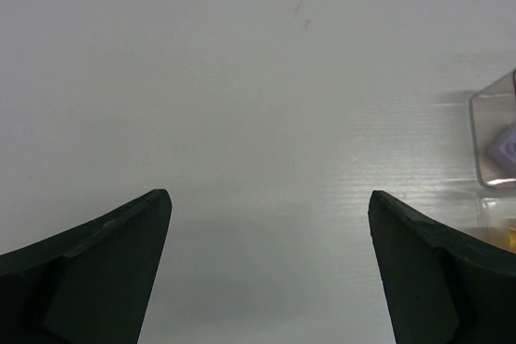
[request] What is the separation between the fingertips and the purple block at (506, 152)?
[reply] 8.0 inches
